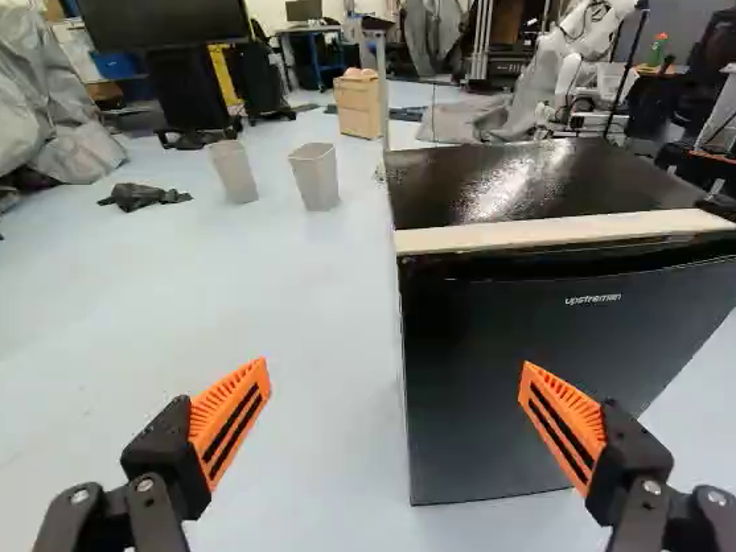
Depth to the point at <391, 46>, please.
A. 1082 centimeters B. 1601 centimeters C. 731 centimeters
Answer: C. 731 centimeters
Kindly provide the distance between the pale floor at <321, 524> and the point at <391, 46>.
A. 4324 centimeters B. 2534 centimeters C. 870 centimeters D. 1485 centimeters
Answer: C. 870 centimeters
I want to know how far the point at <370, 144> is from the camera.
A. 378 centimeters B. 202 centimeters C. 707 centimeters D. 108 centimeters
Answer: A. 378 centimeters
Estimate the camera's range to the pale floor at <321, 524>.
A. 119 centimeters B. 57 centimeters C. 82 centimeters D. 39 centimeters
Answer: C. 82 centimeters
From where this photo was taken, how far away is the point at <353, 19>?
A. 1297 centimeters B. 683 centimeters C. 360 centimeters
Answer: B. 683 centimeters
